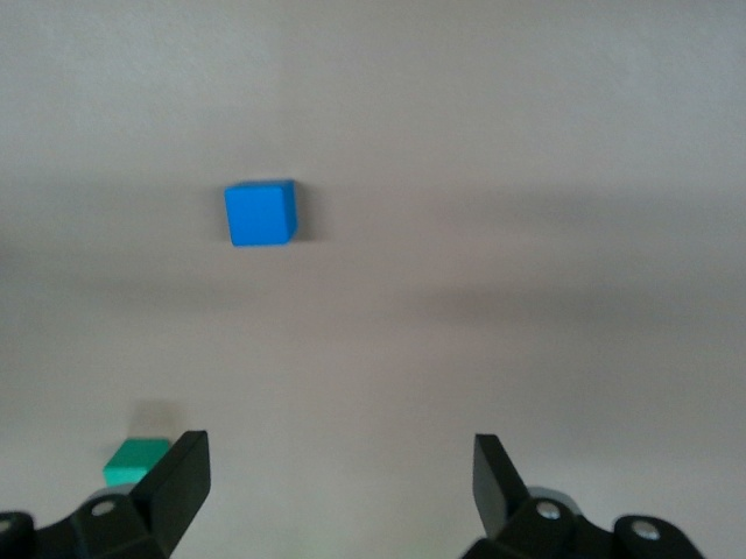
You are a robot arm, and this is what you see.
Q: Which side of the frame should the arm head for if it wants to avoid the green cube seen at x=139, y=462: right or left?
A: right
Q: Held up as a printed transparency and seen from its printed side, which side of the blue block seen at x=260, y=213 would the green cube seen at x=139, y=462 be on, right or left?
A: left
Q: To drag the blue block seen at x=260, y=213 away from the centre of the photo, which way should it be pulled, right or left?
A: left
